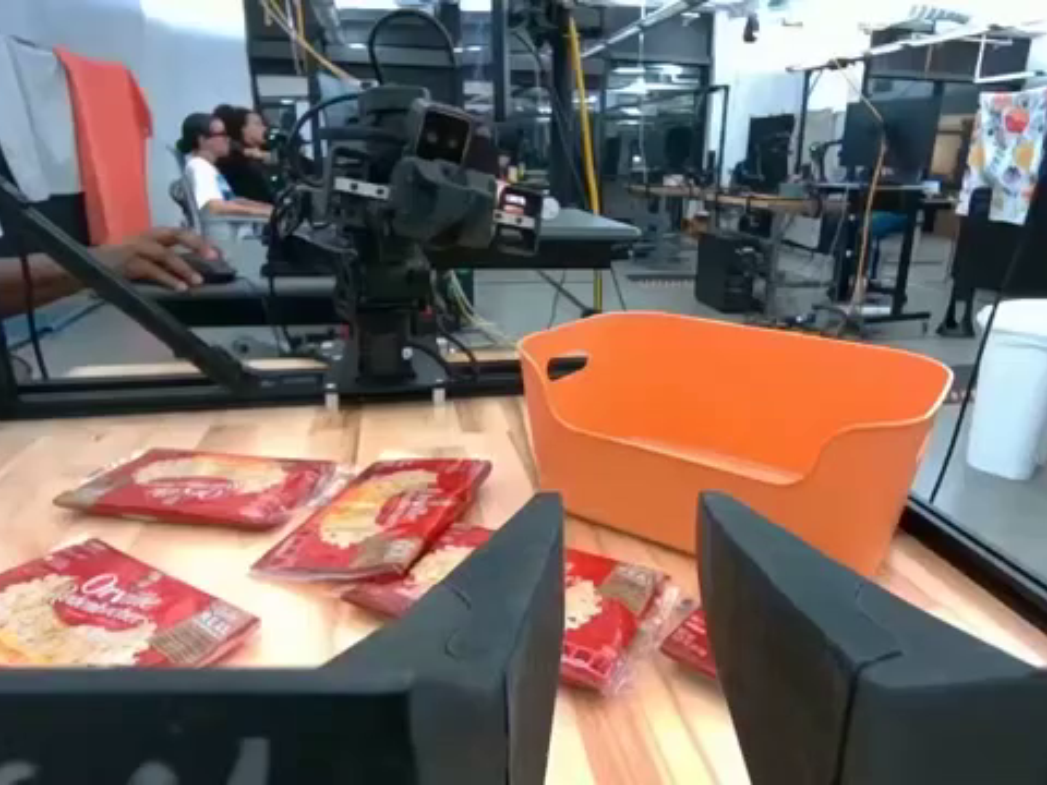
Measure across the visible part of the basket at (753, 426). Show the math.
Physical size ≈ 25.0 cm
Edges: (525, 411), (918, 470)
Size in pixels = √((918 − 525)² + (470 − 411)²) = 397 px
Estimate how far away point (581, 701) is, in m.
0.336
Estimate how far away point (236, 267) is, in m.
0.986
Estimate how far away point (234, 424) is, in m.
0.651
